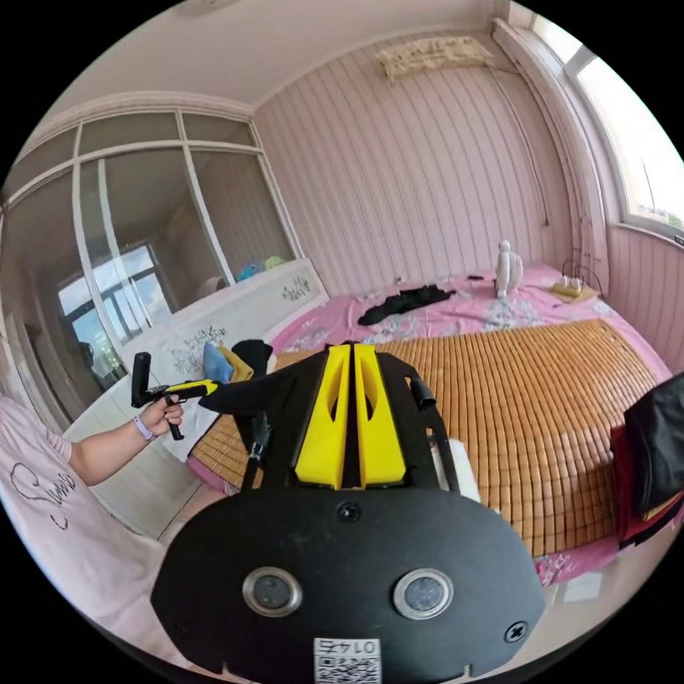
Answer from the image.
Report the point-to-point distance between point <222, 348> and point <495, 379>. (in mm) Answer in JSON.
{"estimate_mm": 1294}
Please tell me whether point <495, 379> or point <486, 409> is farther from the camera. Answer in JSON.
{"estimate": "point <495, 379>"}
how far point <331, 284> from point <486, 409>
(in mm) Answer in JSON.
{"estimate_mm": 2086}
